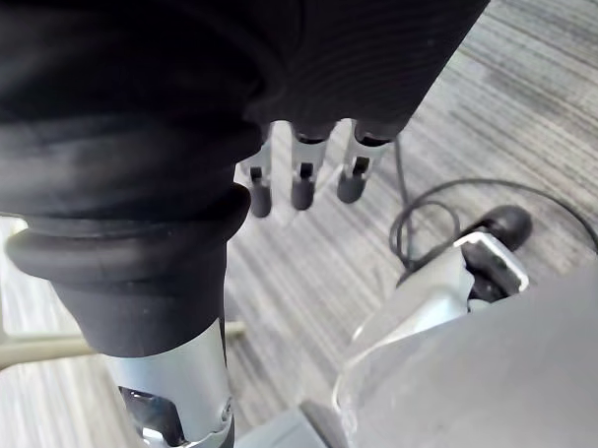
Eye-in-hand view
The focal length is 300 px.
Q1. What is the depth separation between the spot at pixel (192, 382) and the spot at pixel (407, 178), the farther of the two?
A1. 0.42 m.

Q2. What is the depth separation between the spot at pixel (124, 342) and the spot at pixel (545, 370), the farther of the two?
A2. 0.07 m.

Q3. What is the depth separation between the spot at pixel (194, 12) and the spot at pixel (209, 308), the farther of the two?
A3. 0.03 m.

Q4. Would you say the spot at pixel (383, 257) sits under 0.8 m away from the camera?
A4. Yes.

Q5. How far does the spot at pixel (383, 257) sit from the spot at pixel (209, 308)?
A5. 0.46 m.

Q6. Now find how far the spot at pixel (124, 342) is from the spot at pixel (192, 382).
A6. 0.02 m.

